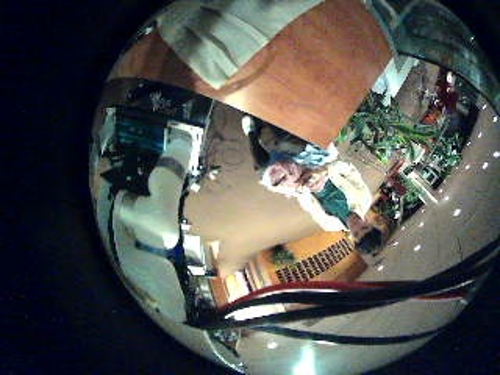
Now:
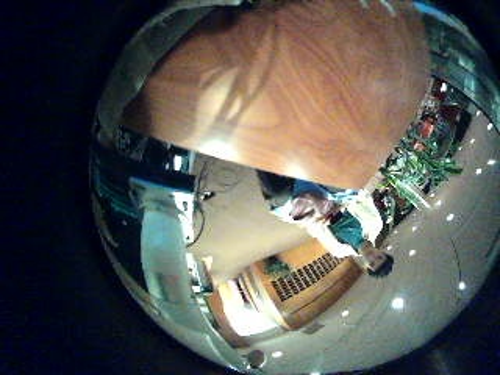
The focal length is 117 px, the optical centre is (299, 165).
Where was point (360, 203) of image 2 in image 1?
[345, 177]
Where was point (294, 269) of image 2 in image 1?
[299, 259]
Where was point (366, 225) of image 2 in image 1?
[352, 198]
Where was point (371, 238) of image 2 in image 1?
[358, 211]
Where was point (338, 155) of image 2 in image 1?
[276, 103]
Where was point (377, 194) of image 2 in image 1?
[385, 188]
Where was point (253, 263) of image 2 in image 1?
[259, 251]
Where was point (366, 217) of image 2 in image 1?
[352, 191]
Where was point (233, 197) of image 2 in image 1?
[238, 177]
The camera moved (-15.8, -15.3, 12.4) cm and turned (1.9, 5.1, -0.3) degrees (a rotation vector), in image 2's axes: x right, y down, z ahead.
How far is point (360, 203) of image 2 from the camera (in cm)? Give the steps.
Match in image 1: (345, 177)
Lens distortion: too large to triangulate
Depth by eye: about 75.4 cm
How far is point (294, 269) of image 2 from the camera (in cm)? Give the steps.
Match in image 1: (299, 259)
Lens distortion: too large to triangulate
Depth by eye: about 332.8 cm
